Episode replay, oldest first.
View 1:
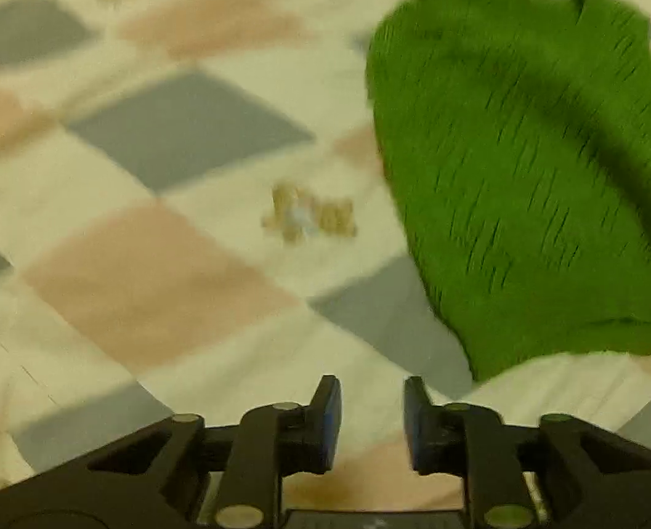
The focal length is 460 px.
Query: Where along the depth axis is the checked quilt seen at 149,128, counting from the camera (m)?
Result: 0.328
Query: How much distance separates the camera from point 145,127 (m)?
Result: 0.329
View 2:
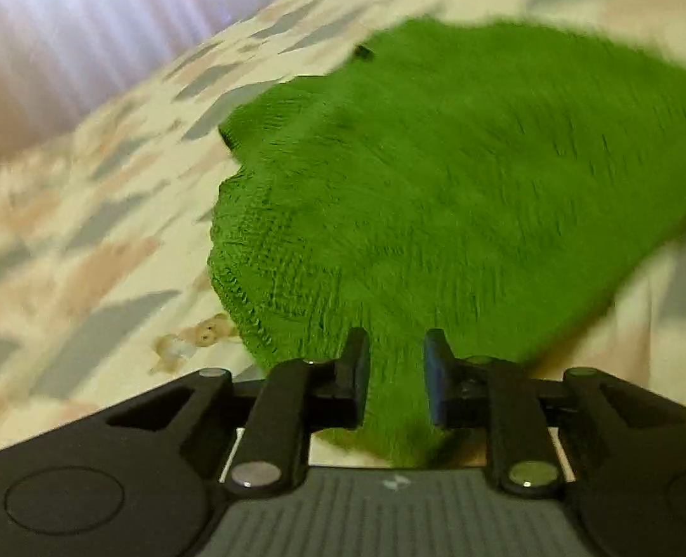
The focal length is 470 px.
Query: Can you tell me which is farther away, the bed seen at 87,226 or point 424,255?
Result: bed seen at 87,226
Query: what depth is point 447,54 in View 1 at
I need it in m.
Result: 0.367
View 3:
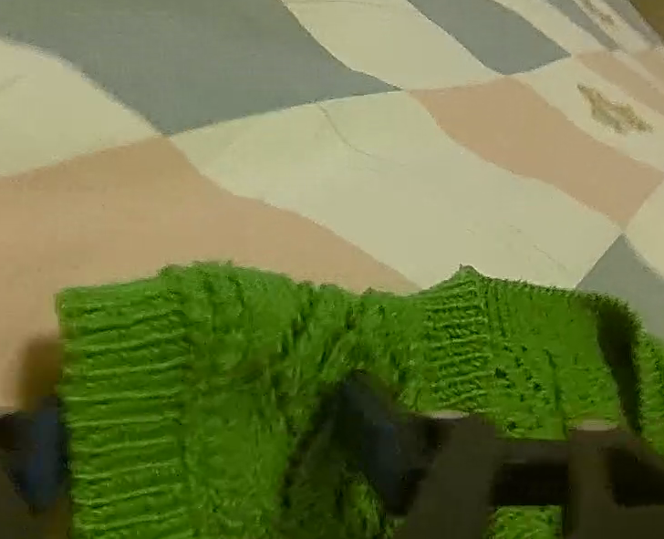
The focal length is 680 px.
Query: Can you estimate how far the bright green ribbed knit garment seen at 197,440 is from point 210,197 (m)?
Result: 0.065
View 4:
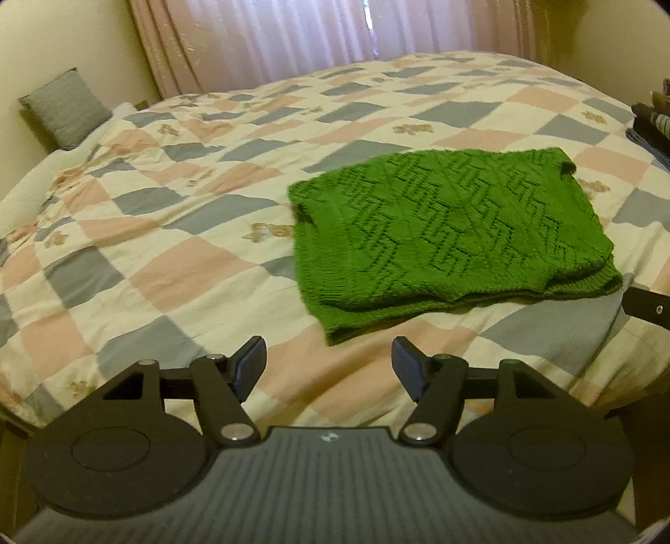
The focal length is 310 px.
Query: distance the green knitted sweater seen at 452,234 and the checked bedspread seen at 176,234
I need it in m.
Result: 0.405
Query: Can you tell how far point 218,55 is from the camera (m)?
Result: 1.609
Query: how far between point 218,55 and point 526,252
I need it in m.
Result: 2.134
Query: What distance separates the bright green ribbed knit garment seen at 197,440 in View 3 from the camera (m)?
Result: 0.113
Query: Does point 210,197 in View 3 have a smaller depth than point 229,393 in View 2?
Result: No.
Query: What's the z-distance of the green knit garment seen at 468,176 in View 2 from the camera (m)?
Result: 0.266
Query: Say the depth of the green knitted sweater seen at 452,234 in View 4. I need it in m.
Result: 0.311
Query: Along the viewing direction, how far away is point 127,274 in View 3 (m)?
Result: 0.133
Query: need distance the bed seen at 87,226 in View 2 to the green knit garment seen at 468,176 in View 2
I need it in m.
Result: 0.502
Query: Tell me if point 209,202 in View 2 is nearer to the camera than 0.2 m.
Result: No.
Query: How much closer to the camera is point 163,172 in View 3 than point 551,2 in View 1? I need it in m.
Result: 0.249
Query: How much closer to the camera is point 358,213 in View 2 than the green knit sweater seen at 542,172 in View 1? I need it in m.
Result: 0.048
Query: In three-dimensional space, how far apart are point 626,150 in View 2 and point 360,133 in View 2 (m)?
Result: 0.188
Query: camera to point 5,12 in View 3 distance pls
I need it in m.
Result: 0.150
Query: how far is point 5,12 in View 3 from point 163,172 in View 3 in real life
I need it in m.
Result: 0.061
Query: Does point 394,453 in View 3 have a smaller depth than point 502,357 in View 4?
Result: Yes.
